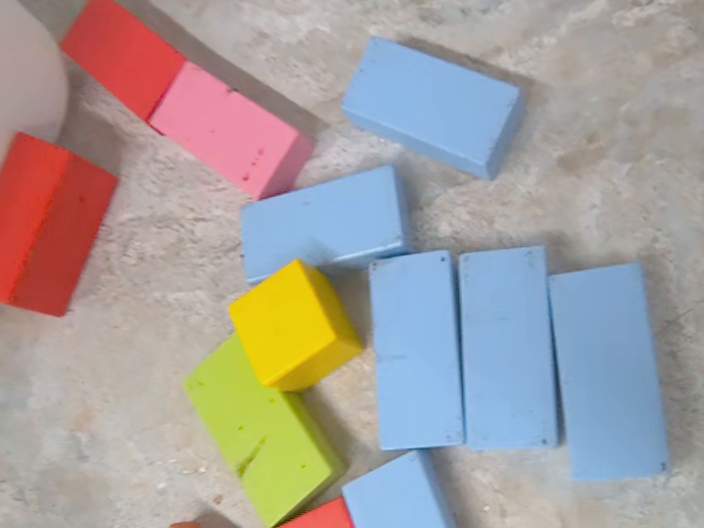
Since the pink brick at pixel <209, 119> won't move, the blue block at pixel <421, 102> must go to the left in the image to meet it.
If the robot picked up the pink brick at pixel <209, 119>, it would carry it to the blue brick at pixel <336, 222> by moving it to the right in the frame.
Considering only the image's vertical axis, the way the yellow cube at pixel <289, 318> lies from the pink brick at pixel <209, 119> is down.
